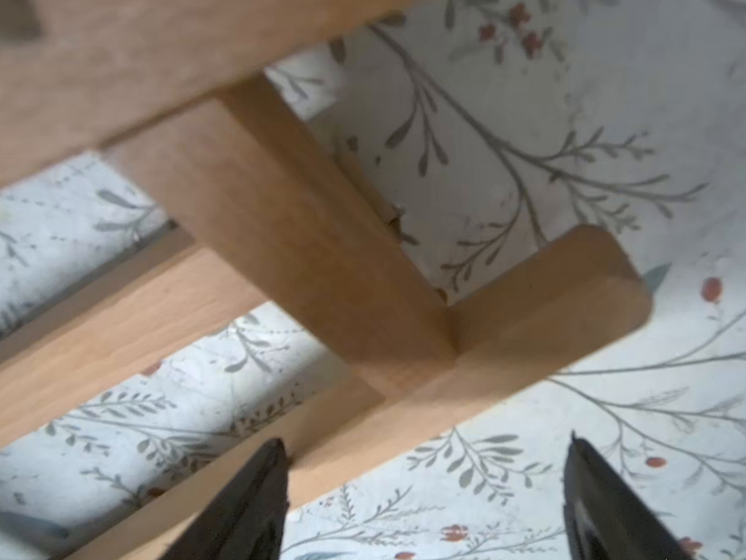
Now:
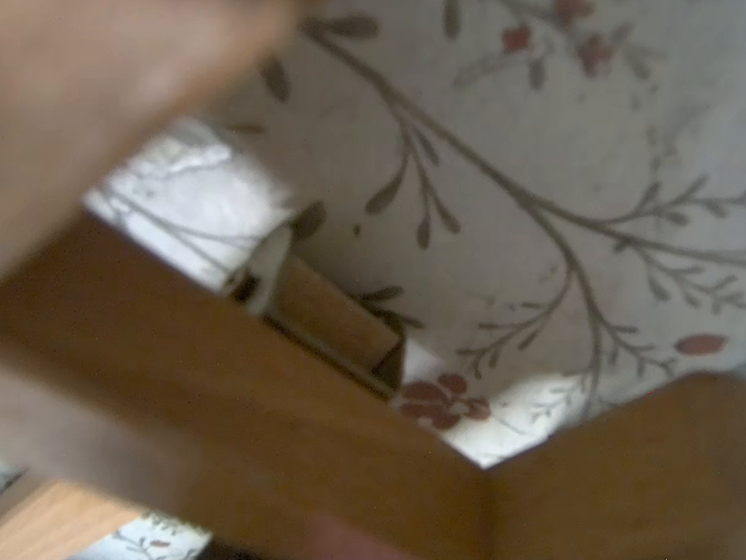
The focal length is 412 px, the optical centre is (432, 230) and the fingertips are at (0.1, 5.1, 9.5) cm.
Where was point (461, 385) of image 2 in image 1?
[444, 296]
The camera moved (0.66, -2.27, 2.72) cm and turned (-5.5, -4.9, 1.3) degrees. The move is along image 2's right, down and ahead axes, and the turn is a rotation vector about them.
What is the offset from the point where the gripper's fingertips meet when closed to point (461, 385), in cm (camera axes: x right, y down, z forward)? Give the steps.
Match in image 1: (444, 296)
Lens distortion: small
With the camera's turn undone = (444, 296) rotated by (5.5, 4.9, -1.3) degrees = (480, 256)
Shift in y = 256 - 385 = -129 px
Pixels from centre = 256 - 230 = 26 px
Depth = (focal length * move down - pixels from centre * move ahead) / shift = (412 * (-2.27) - 26 * 2.72) / (-129) = (-935.24 - 70.72) / (-129) = -1005.96 / (-129) = 7.8 cm
Right of the camera ~ 0.6 cm
Down from the camera ~ 2.7 cm
From the fingertips = (right, down, depth) - fingertips = (0.6, 2.7, 7.8) - (0.1, 5.1, 9.5) = (0.5, -2.4, -1.7) cm
Between the fingers? no
